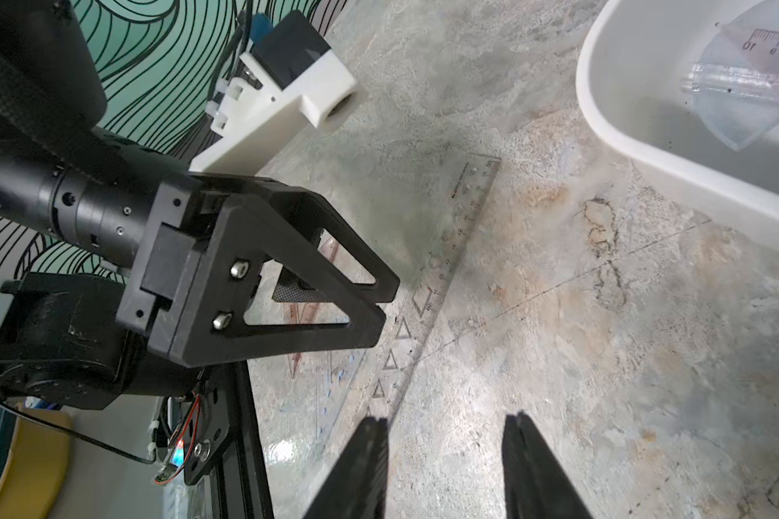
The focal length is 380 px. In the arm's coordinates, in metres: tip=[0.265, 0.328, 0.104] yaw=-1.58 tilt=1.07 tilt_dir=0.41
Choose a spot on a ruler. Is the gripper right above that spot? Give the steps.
Ruler: pixel (369, 376)
Where the gripper would land: (578, 431)
Offset right in the picture ≈ -0.134 m
Offset up in the picture ≈ 0.028 m
Picture right, in the arm's axes = (cos(yaw), sin(yaw)) = (cos(-1.58), sin(-1.58)) = (-0.009, -1.000)
Picture up, in the arm's axes = (-sin(yaw), cos(yaw)) = (1.000, -0.009)
Move = offset right · picture right + offset up · picture up = -0.134 · (-0.009, -1.000) + 0.028 · (1.000, -0.009) = (0.029, 0.134) m
Goal = tip + move = (0.265, 0.328) + (0.029, 0.134) = (0.294, 0.462) m
Distance to move = √(0.029² + 0.134²) = 0.137 m
Lined up (within 0.02 m)? 0.137 ≥ 0.02, so no
